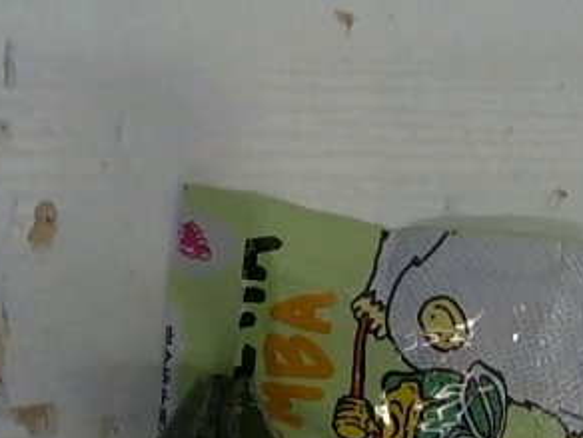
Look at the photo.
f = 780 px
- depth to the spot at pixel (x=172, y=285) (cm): 15.1
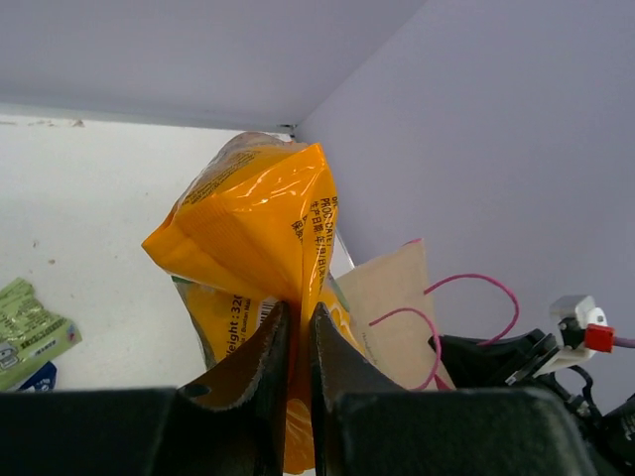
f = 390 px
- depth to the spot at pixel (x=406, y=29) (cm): 75.6
